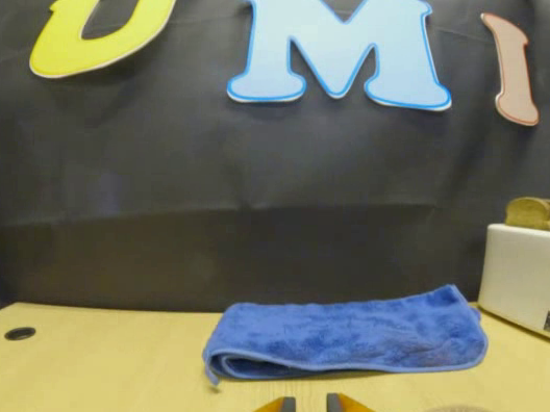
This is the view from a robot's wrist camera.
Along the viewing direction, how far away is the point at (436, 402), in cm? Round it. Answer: 24
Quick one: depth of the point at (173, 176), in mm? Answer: 532
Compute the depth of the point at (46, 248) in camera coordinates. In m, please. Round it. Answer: 0.52
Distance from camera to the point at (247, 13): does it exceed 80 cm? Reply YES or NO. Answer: NO
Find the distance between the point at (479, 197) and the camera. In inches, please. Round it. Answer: 22
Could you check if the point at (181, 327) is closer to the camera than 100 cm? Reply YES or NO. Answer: YES
